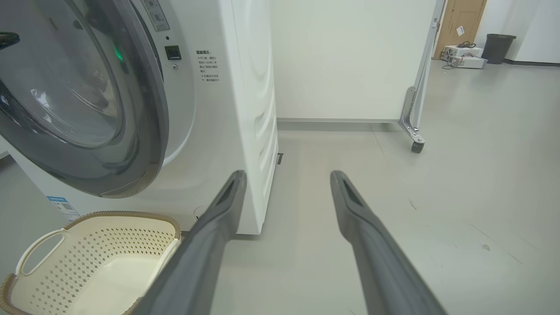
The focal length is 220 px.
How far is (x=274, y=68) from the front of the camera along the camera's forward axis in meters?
0.852

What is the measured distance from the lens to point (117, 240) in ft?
1.650

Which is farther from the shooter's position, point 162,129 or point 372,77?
point 372,77

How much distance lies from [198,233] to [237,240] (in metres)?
0.522

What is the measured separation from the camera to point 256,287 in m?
0.463

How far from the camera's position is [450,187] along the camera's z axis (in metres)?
0.677

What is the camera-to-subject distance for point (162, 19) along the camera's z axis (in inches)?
11.51

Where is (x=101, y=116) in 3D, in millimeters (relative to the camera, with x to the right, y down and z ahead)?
(-394, -127, 456)

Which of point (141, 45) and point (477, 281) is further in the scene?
point (477, 281)

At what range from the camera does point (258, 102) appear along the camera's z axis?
502 millimetres

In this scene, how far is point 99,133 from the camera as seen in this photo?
1.336 feet

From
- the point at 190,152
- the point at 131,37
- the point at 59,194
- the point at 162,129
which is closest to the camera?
the point at 131,37

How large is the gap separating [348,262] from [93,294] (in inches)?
22.74

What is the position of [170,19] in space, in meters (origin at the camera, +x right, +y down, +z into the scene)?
(-0.153, -0.216, 0.289)

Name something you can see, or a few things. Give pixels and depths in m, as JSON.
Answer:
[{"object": "big white front-loading washing machine", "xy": [249, 109], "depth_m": 0.424}]

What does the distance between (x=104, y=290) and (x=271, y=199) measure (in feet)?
1.525

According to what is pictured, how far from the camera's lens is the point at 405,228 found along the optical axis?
22.21 inches

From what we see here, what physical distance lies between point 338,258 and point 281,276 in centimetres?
14.1
